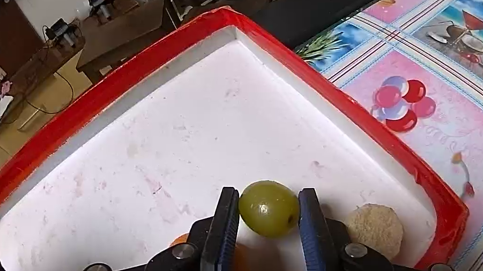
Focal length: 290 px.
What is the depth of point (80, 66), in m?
0.88
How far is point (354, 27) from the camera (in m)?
0.23
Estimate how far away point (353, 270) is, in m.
0.07
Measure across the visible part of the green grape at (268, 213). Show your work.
True size ≈ 2.5 cm
Endpoints: (268, 180), (268, 238)
Size in the image = 238 - 180 = 58 px
